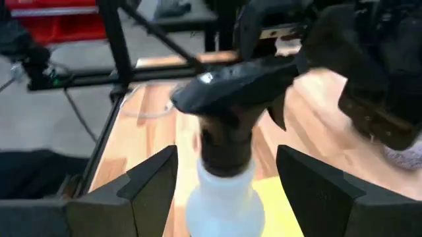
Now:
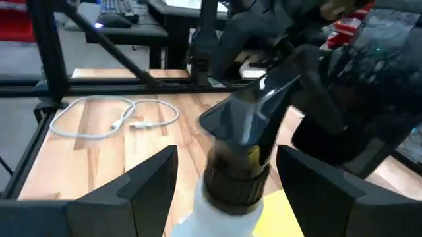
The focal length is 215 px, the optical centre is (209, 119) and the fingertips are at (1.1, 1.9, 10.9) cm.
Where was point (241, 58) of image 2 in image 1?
[266, 36]
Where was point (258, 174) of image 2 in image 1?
[244, 139]
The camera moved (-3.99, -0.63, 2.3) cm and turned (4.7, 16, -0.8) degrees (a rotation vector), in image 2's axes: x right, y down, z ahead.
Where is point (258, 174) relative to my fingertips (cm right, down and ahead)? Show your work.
In image 1: (244, 139)
Lens distortion: small
Corrected for the turn = (244, 139) rotated by (-4.7, -16, 0.8) degrees = (183, 157)
Shift in x = 183 − 258 = -75 px
Pixels from centre = 183 − 209 = -26 px
Depth = (focal length × move right − pixels from centre × move ahead) / shift = (215 × (-3.99) − (-26) × 2.3) / (-75) = (-857.85 − (-59.8)) / (-75) = -798.05 / (-75) = 10.6 cm
Right of the camera = (x − centre x) × depth / focal length = (258 − 209) × 10.6 / 215 = 2.4 cm
Down from the camera = (y − centre y) × depth / focal length = (174 − 119) × 10.6 / 215 = 2.7 cm
Offset = (right, down, depth) − fingertips = (2.4, 2.7, 10.6) − (1.1, 1.9, 10.9) = (1.3, 0.8, -0.3) cm
If I closed now, would that point be between the fingertips? yes
